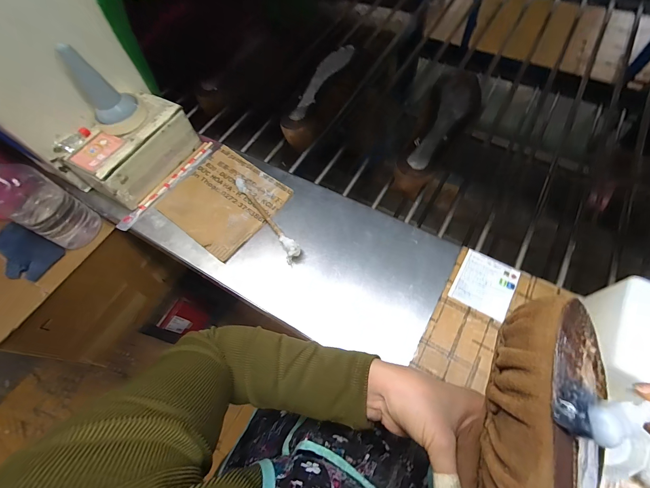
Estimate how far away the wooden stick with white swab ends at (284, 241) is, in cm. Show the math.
Edge pixels: (240, 176), (296, 259)
Real size across the line of sight ≈ 16.8 cm
Size in the image = √((296 − 240)² + (259 − 176)²) = 100 px
Focal length ≈ 310 px
Distance = focal length × real size ÷ size in the image = 310 × 16.8 ÷ 100 = 52.1 cm
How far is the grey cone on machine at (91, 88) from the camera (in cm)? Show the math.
Edge pixels: (55, 49), (134, 112)
Real size across the line of sight ≈ 16.0 cm
Size in the image = √((134 − 55)² + (112 − 49)²) = 101 px
Distance = focal length × real size ÷ size in the image = 310 × 16.0 ÷ 101 = 49.1 cm
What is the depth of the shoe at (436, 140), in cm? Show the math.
Edge pixels: (476, 74), (394, 186)
Real size across the line of sight ≈ 26.7 cm
Size in the image = √((476 − 394)² + (186 − 74)²) = 139 px
Distance = focal length × real size ÷ size in the image = 310 × 26.7 ÷ 139 = 59.5 cm
